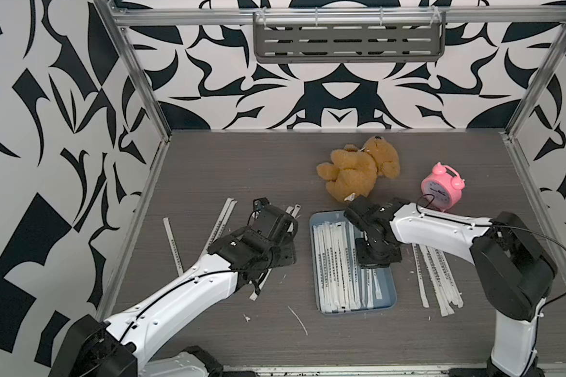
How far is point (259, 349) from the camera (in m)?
0.814
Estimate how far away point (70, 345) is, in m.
0.421
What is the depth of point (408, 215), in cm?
65.2
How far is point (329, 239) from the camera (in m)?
0.971
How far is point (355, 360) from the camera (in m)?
0.803
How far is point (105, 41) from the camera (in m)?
0.963
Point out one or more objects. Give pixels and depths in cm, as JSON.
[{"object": "brown teddy bear", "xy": [351, 174], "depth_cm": 97.3}, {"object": "lone wrapped straw", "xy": [167, 225], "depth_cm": 99.9}]
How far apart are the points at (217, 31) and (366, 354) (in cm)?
89.0
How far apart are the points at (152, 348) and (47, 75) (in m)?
0.623
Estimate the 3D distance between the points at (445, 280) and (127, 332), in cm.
71.9
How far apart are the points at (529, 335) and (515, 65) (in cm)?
80.3
